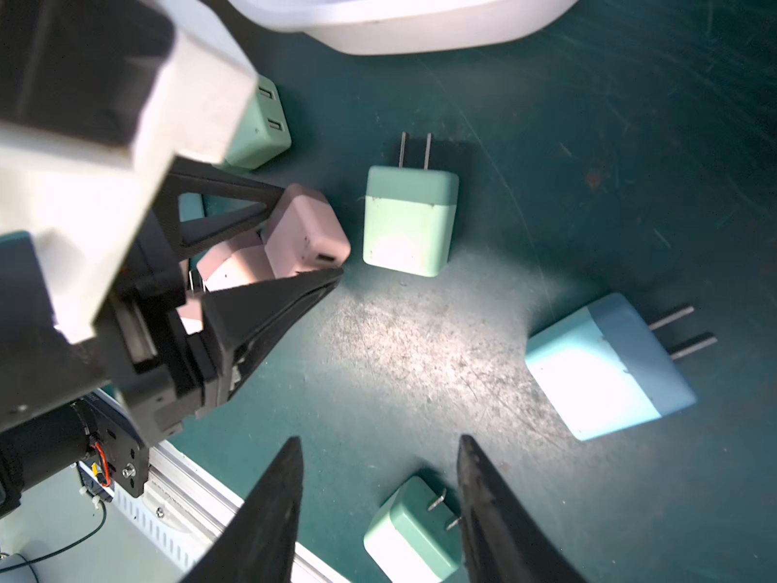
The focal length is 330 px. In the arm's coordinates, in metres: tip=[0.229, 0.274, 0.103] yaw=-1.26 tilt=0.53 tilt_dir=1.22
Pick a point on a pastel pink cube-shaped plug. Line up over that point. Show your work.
Pastel pink cube-shaped plug: at (302, 227)
Spot straight below the gripper: (454, 353)
Error right in the picture ≈ -0.076 m
Error up in the picture ≈ 0.063 m
Picture right, in the arm's axes = (cos(yaw), sin(yaw)) = (cos(-1.26), sin(-1.26)) = (0.306, -0.952)
Picture up, in the arm's axes = (-sin(yaw), cos(yaw)) = (0.952, 0.306)
Move = error right * picture right + error up * picture up = -0.076 * (0.306, -0.952) + 0.063 * (0.952, 0.306) = (0.037, 0.092) m
Target = tip + move = (0.229, 0.274) + (0.037, 0.092) = (0.266, 0.366) m
Length of the move = sqrt(0.037^2 + 0.092^2) = 0.099 m
Lined up before moving (within 0.02 m)? 0.099 >= 0.02, so no
